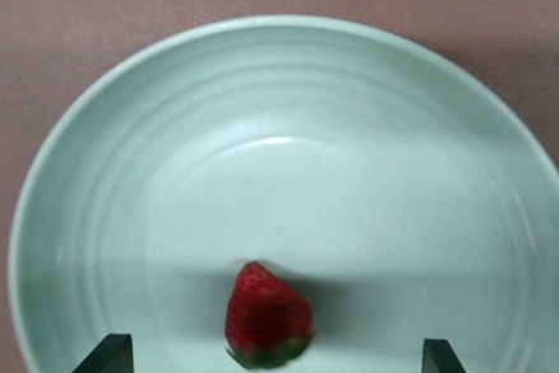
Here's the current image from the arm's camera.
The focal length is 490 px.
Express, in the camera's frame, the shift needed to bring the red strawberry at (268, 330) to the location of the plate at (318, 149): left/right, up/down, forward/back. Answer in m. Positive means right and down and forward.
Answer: 0.017, -0.063, 0.006
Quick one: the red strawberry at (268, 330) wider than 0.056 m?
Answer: Nope.
